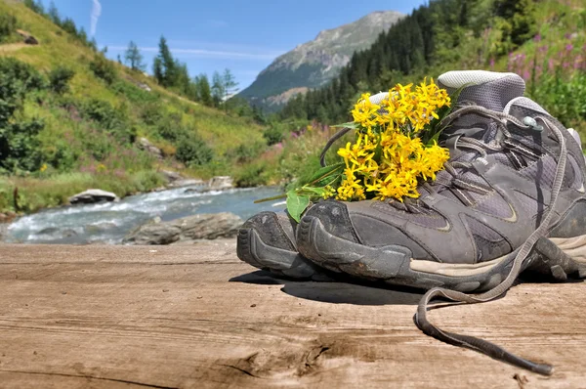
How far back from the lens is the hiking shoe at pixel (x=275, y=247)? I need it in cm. 49.7cm
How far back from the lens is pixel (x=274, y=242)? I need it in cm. 49.7cm
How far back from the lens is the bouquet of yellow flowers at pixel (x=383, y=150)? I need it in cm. 46.5cm
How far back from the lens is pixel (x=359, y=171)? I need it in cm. 46.8cm
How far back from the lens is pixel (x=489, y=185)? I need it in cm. 48.6cm
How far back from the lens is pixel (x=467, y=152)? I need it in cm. 49.7cm
